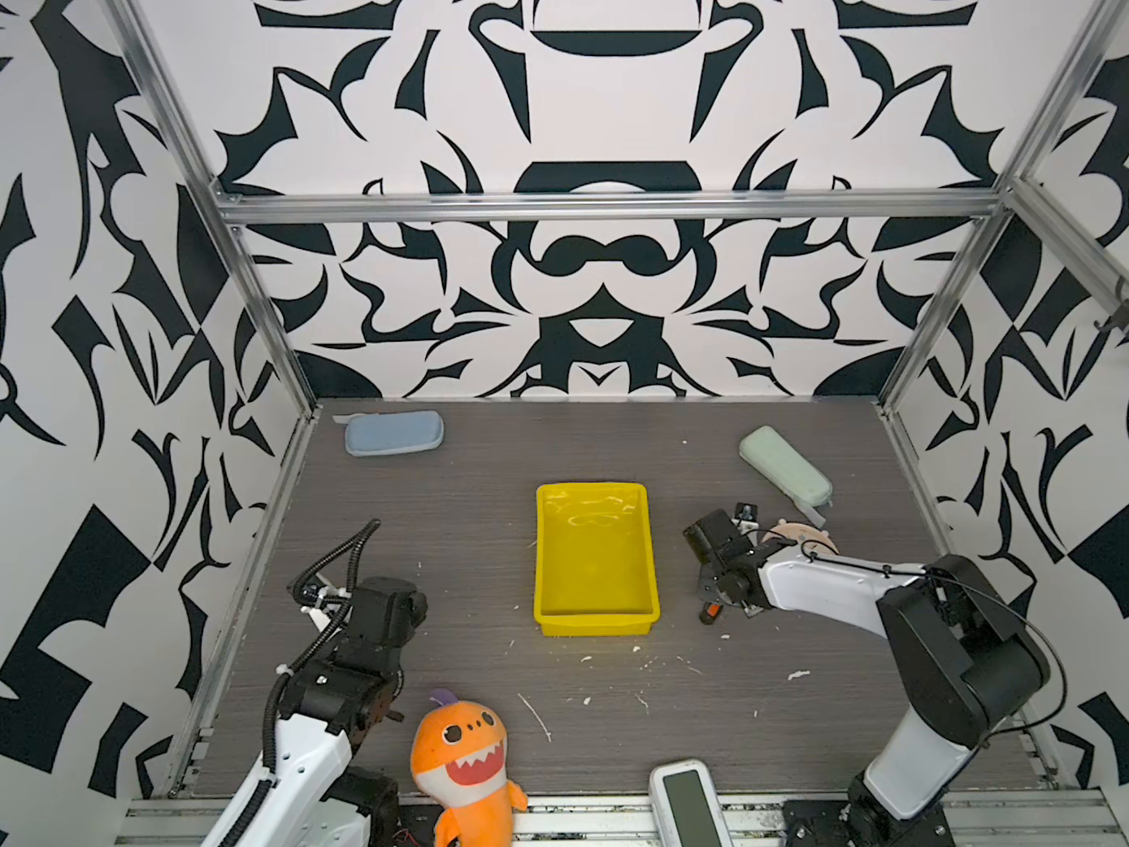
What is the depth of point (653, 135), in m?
0.89
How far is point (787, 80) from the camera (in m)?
0.83
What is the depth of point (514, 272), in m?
1.06
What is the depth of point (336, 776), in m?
0.54
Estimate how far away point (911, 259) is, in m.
1.04
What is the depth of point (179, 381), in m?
0.90
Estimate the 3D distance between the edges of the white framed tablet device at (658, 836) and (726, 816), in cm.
8.3
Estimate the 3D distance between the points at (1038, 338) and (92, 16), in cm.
131.0
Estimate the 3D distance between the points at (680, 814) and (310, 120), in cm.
103.7
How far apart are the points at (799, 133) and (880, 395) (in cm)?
60.0
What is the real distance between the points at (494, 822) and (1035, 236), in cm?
105.1
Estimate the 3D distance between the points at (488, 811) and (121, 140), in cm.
95.5
